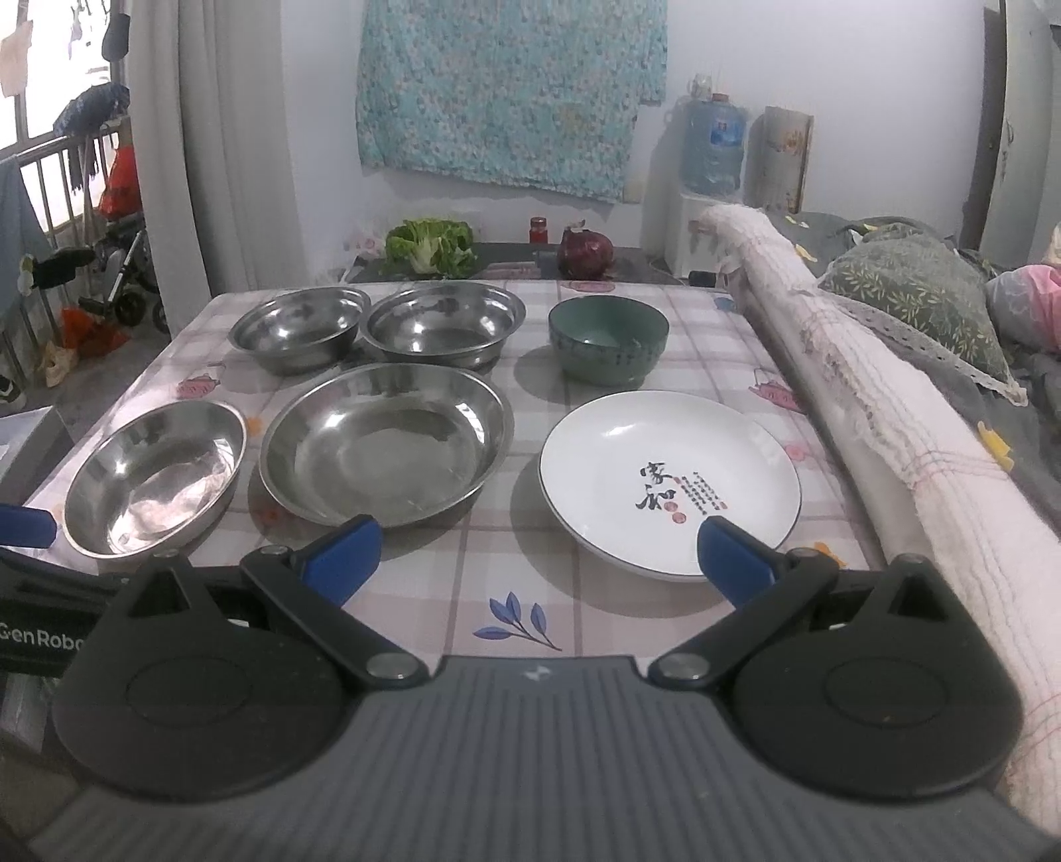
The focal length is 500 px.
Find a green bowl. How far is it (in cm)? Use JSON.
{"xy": [624, 357], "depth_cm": 42.4}
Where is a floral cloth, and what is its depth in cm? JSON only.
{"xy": [484, 91], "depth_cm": 182.1}
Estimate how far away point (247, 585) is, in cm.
7.5
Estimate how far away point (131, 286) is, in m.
1.687
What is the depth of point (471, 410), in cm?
39.9
